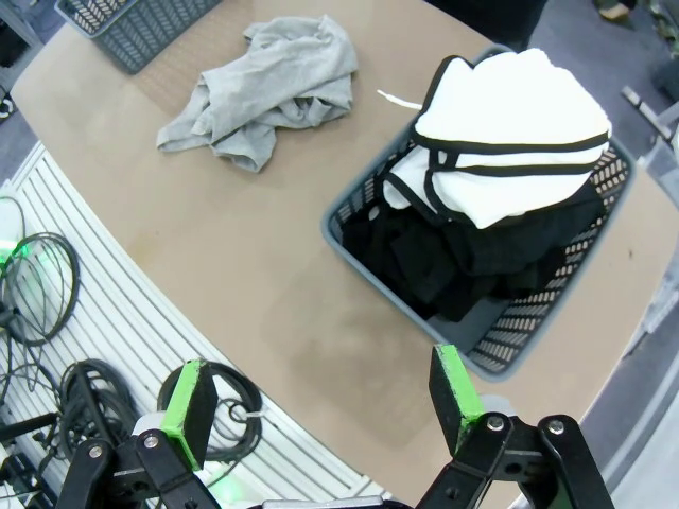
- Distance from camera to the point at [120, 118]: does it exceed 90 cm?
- No
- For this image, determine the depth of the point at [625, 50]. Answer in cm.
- 145.6 cm
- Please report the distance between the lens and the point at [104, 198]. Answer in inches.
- 19.4 in
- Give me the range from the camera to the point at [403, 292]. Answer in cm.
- 39.2 cm
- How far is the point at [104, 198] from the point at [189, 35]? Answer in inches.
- 12.0 in
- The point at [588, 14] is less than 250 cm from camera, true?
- Yes
